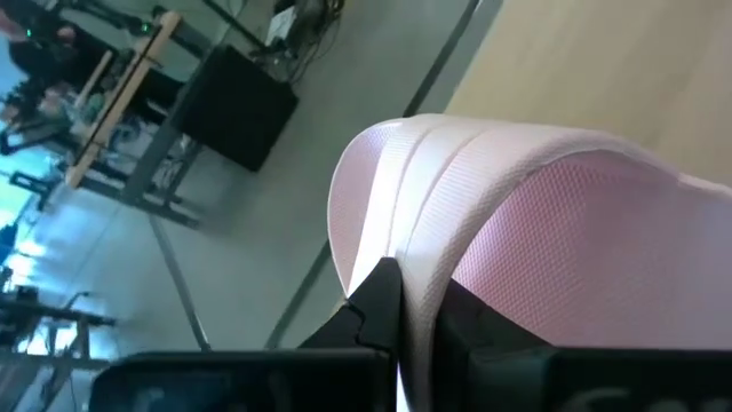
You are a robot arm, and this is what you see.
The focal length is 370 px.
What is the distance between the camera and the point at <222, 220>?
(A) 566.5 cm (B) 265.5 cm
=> (B)
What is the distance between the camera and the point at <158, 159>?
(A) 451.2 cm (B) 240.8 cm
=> (B)
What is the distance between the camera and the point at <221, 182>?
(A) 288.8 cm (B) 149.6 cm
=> (A)
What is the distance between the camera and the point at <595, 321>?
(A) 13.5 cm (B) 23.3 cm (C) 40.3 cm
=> (A)
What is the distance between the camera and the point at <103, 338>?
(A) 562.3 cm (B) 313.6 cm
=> (B)
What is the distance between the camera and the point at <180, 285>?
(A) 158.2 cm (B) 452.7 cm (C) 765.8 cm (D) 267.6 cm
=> (D)
